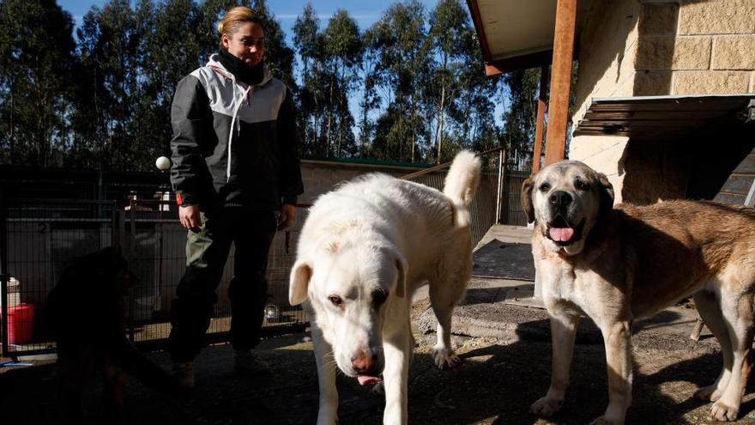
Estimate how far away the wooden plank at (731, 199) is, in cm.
336.8
